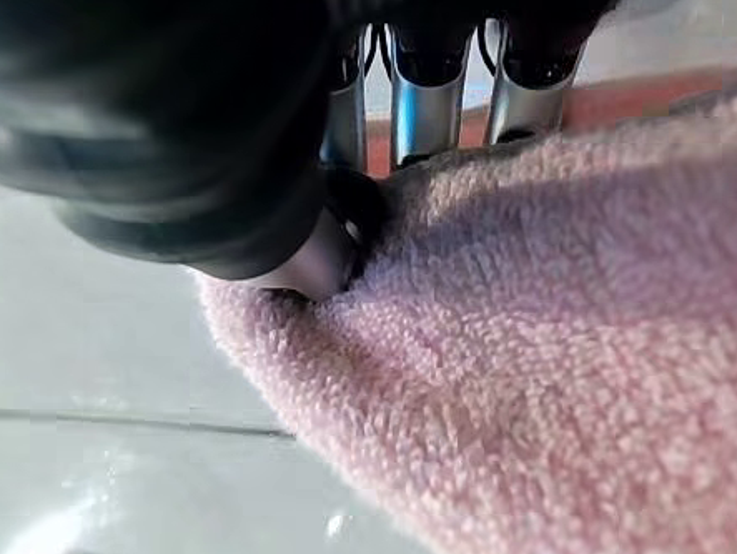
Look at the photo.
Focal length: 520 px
- How far away does pixel 711,260 sit from the point where this was shot?
- 0.083 m
- Please report the distance between the lens and pixel 433,25.
- 0.097 m
- Estimate the camera's range to pixel 508,100.
- 0.126 m
- More than 0.14 m between the camera and pixel 654,410? (Y/N)
- N
- Quick one: depth of pixel 692,318?
- 0.082 m
